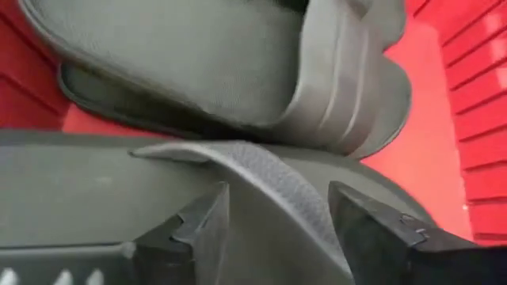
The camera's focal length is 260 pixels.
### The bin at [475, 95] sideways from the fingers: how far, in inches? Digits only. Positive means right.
8.2

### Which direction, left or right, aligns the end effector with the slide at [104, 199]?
left

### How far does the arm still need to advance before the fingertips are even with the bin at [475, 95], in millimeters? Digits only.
159

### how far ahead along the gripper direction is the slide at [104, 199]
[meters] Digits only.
0.016

